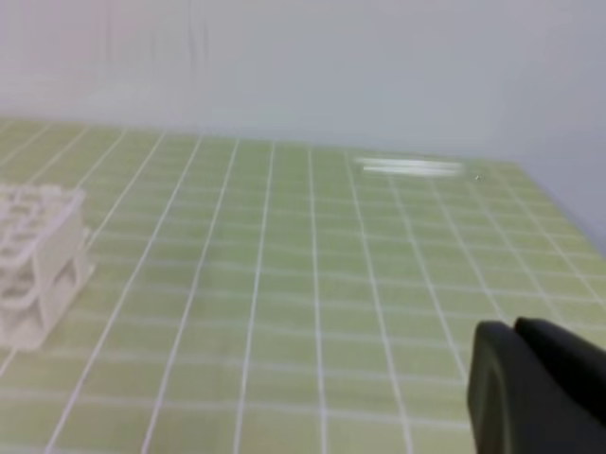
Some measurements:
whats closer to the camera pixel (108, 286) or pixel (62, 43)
pixel (108, 286)

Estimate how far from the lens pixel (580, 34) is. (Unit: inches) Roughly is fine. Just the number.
27

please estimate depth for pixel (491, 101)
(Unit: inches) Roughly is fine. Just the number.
29

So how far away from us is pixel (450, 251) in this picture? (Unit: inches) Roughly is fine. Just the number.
21

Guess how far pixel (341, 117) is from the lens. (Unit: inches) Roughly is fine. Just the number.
29

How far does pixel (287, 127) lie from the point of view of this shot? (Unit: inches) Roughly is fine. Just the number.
30

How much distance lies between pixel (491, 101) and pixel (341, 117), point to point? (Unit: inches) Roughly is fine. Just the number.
7

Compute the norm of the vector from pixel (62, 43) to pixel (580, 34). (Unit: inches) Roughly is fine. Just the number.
25

